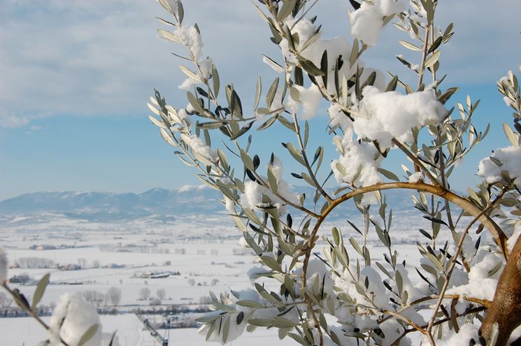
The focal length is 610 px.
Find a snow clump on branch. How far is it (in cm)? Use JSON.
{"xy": [395, 114], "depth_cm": 94.9}
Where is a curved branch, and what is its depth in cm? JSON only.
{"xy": [434, 191], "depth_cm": 127.2}
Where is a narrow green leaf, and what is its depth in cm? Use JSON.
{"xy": [40, 290], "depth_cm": 82.5}
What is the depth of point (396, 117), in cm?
94.9
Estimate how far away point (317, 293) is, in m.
1.525
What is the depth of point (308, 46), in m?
1.079
